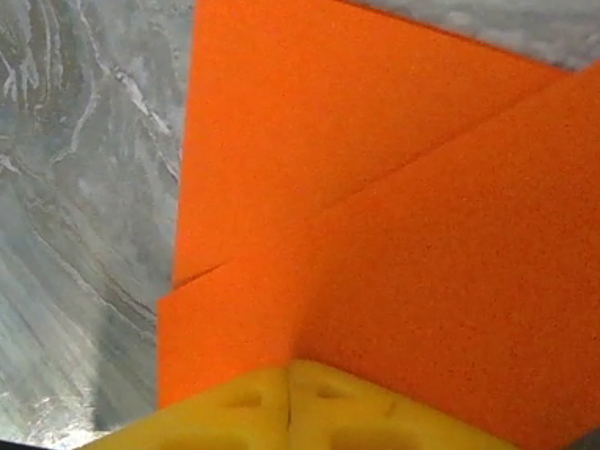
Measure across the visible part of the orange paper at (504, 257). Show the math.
Actual size ~ 3.2 cm
Endpoints: (443, 145), (595, 425)
Size in pixels = sqrt((595 - 443)**2 + (425 - 145)**2) = 319 px
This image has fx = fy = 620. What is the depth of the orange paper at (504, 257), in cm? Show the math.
Distance from the camera = focal length * actual size / size in pixels = 620 * 3.2 / 319 = 6.2 cm
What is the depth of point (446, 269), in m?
0.069
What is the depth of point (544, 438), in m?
0.065
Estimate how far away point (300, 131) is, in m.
0.081
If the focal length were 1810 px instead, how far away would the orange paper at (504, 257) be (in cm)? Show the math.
Distance from the camera = focal length * actual size / size in pixels = 1810 * 3.2 / 319 = 18.2 cm
